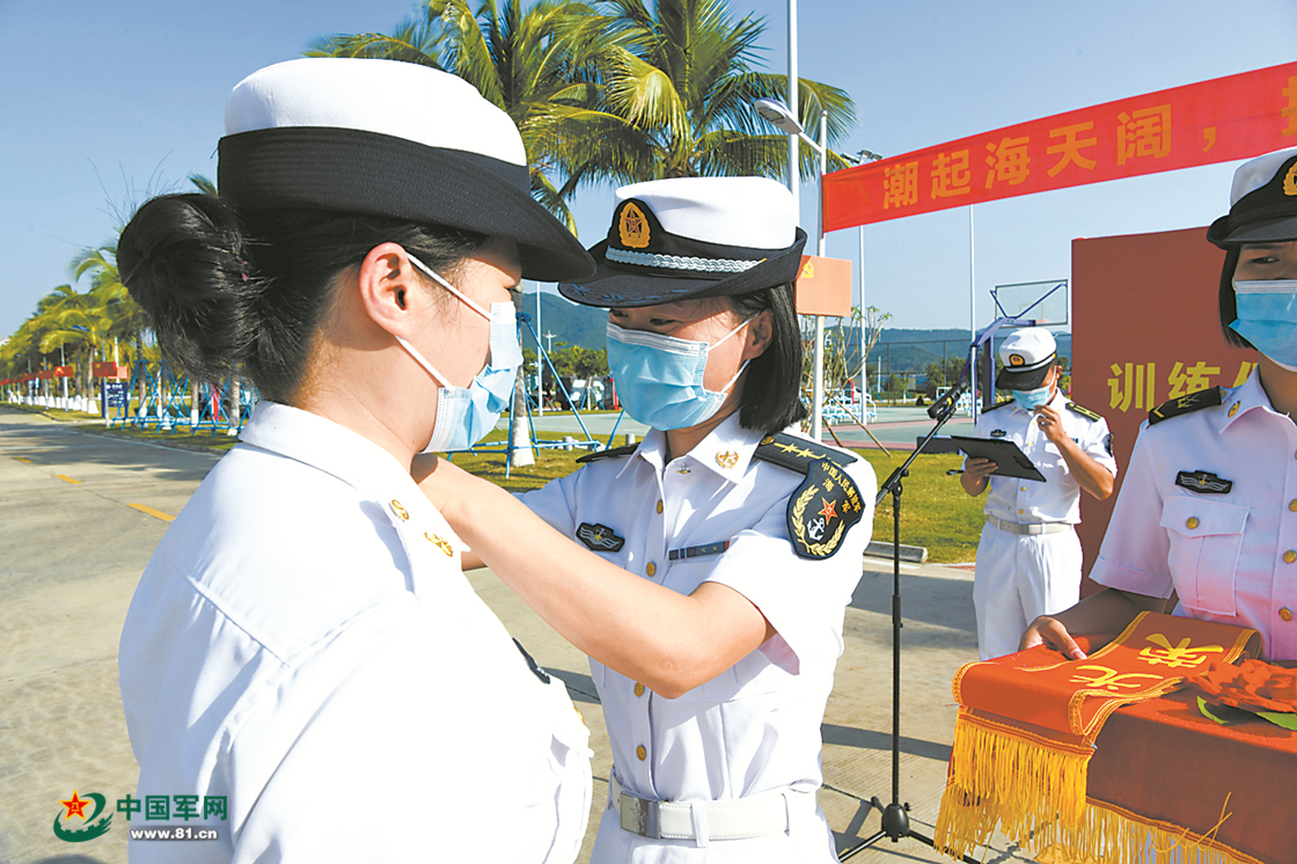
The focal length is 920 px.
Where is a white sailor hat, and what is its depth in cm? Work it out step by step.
Pixel: (388, 153)
Edge pixels: (227, 104), (585, 251)
Size in the image = sqrt((585 - 227)^2 + (251 - 104)^2) = 387 px
Actual size: about 23.3 cm
Depth = focal length * actual size / size in the image = 920 * 23.3 / 387 = 55.4 cm
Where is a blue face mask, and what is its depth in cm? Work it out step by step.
Pixel: (483, 388)
Edge pixels: (462, 448), (490, 305)
Size in the image = sqrt((490 - 462)^2 + (448 - 305)^2) = 146 px
Actual size: about 10.9 cm
Depth = focal length * actual size / size in the image = 920 * 10.9 / 146 = 68.7 cm
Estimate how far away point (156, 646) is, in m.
0.489
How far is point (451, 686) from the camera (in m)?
0.465
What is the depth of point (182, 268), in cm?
55.8
